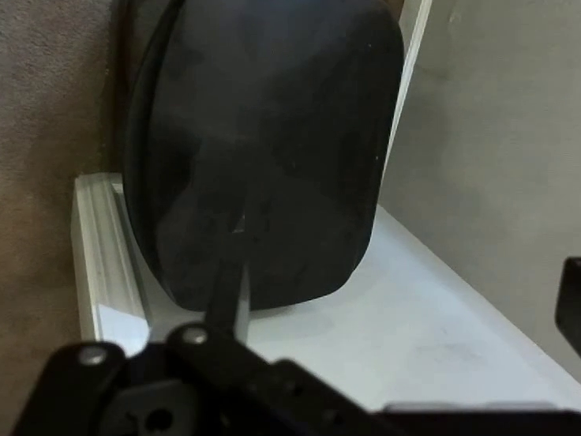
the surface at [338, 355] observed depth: 781 millimetres
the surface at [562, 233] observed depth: 873 millimetres
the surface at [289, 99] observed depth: 620 millimetres
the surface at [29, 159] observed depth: 1129 millimetres
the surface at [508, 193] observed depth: 970 millimetres
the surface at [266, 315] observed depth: 831 millimetres
